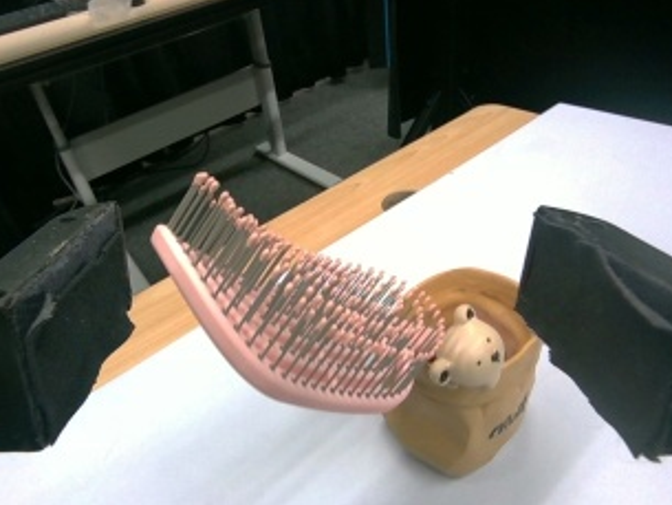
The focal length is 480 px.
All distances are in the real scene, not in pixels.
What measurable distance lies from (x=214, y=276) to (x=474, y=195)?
375 millimetres

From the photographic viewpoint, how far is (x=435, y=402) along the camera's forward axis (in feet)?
0.749

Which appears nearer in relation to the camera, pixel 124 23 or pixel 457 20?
pixel 124 23

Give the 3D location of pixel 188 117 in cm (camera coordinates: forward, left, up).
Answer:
(162.3, 51.6, 46.9)

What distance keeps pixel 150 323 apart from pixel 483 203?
12.33 inches

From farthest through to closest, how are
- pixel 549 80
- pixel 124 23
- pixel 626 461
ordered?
pixel 549 80 → pixel 124 23 → pixel 626 461

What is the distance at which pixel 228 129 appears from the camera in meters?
2.199

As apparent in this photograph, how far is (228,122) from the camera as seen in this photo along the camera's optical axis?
2.206m

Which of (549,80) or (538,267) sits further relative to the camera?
(549,80)

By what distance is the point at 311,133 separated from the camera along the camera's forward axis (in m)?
2.059

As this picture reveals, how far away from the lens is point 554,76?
1212 mm

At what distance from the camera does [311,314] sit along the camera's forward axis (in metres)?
0.139

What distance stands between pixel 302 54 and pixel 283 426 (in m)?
2.242

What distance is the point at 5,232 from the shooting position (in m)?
1.304

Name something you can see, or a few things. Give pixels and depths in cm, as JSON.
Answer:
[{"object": "holder", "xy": [468, 433], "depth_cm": 23.2}]

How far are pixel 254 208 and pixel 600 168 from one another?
50.86 inches

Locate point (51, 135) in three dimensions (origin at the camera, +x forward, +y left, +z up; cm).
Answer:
(131.6, 82.9, 34.1)

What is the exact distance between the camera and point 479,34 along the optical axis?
4.506 feet
